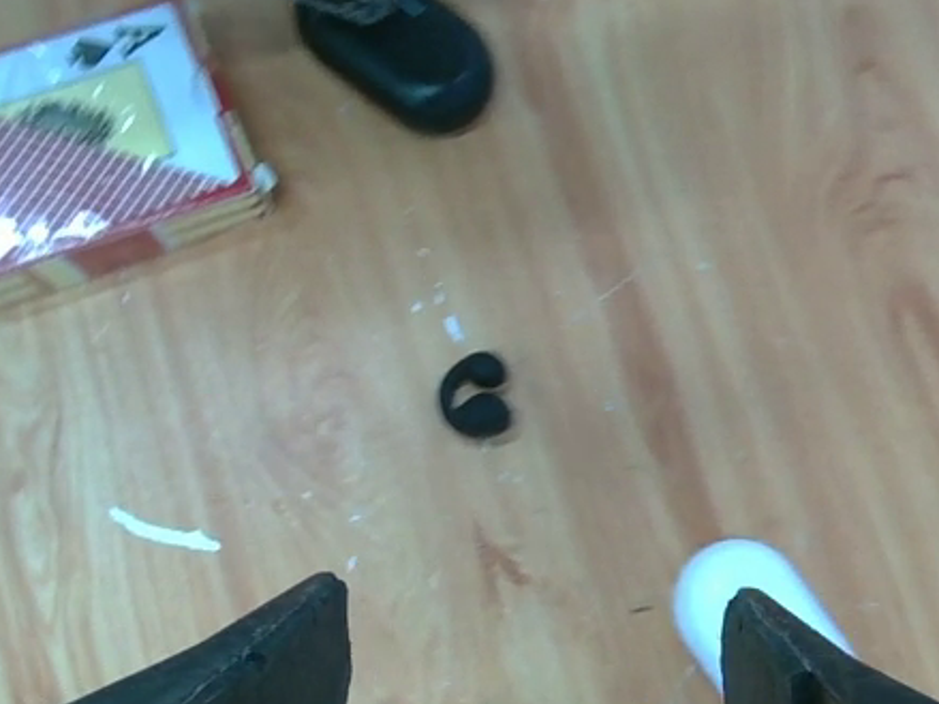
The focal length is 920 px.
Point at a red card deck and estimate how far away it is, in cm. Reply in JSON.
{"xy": [75, 155], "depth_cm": 26.1}
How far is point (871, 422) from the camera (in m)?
0.300
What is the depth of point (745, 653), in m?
0.122
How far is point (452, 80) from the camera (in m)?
0.277
